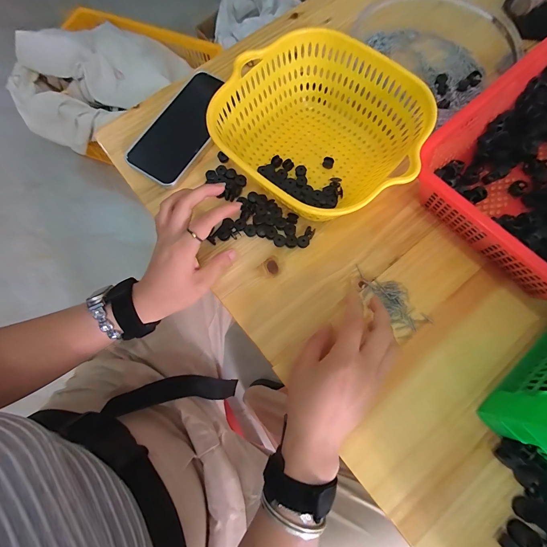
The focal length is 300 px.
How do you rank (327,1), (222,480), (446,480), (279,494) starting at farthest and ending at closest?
(327,1)
(222,480)
(446,480)
(279,494)

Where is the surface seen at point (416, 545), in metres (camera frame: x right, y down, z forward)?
(0.128, 0.245, 0.271)

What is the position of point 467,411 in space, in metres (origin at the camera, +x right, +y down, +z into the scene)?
(0.193, 0.137, 0.299)

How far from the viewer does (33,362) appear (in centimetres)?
30.4

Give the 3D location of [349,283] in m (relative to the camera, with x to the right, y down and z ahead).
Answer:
(0.086, 0.011, 0.341)

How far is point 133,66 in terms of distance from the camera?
1118 millimetres

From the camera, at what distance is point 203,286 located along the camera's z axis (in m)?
0.32

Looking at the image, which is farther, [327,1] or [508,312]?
[327,1]

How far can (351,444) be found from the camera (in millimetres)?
290

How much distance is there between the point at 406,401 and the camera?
30.0 centimetres

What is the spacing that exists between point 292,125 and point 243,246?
0.603 ft

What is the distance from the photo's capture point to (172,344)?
505 mm

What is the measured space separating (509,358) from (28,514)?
424mm

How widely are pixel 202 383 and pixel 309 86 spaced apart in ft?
1.46

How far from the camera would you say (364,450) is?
290mm

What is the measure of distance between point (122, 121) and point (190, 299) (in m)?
0.28

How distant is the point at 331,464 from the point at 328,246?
0.22 m

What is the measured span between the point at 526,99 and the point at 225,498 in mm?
626

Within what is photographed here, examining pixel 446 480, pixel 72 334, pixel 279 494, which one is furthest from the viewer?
pixel 72 334

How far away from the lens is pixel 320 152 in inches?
15.40

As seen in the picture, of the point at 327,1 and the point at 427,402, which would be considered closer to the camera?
the point at 427,402

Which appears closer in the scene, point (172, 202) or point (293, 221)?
point (172, 202)

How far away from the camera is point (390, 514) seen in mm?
277
